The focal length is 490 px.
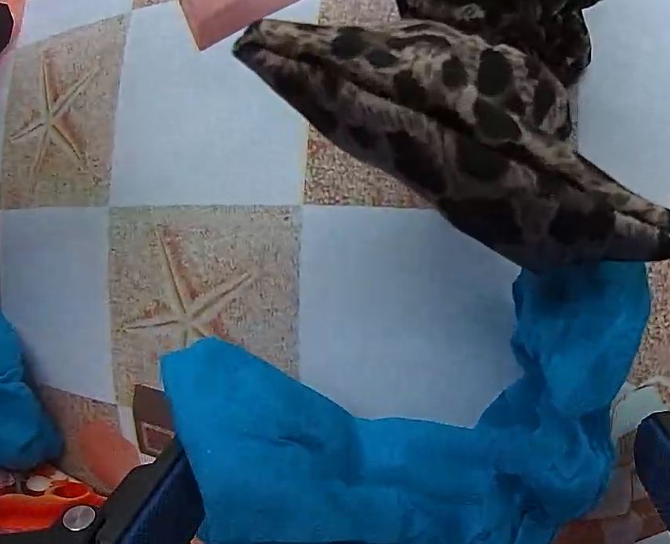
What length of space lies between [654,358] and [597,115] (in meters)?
0.06

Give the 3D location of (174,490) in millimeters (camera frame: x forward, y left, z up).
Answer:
(88, 34, -43)

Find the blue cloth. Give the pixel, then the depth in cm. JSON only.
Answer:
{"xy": [394, 493], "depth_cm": 8.7}

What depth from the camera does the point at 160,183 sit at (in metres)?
0.13

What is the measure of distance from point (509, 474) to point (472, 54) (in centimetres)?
6.6

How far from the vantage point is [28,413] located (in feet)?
0.45

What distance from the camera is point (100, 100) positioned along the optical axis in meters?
0.14

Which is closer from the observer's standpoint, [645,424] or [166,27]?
[645,424]

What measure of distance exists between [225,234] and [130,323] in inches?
1.76

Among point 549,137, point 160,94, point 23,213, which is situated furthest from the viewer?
point 23,213

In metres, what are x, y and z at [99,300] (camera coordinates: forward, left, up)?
(0.144, 0.077, -0.009)

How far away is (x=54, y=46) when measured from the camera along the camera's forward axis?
143 millimetres

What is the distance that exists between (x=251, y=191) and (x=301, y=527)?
0.08 m

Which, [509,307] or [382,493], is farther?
[509,307]

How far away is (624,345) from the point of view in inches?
2.35

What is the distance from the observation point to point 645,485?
0.297 feet

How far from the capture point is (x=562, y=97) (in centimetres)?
6.5

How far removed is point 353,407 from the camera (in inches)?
4.84

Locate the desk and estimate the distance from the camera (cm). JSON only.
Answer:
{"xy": [205, 130], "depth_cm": 12.7}
